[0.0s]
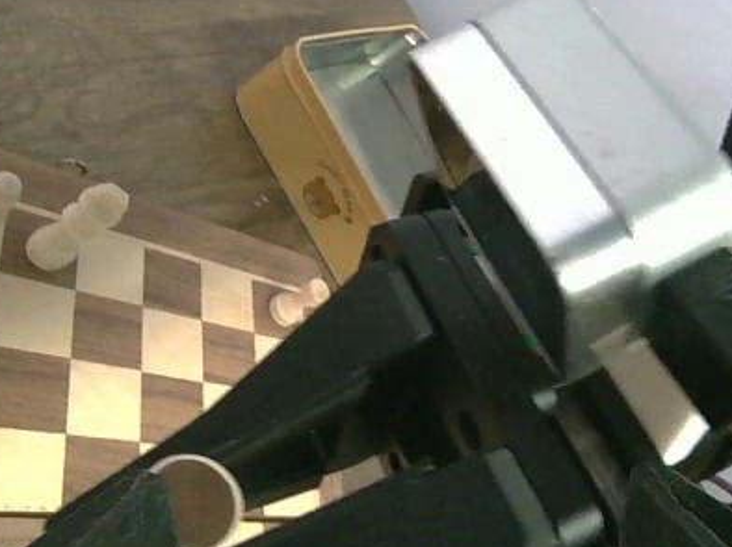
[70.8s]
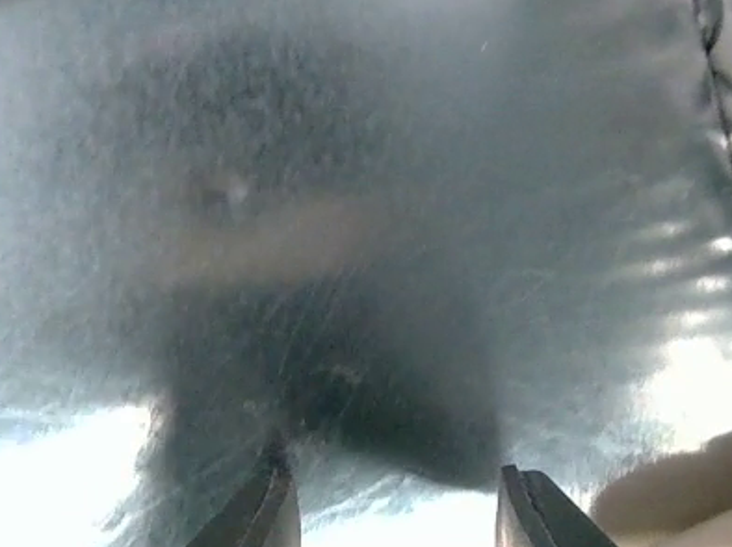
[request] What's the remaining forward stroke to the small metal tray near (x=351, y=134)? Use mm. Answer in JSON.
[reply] {"estimate_mm": 21}
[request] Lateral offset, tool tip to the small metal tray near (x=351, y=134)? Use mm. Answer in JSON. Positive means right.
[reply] {"right_mm": -6}
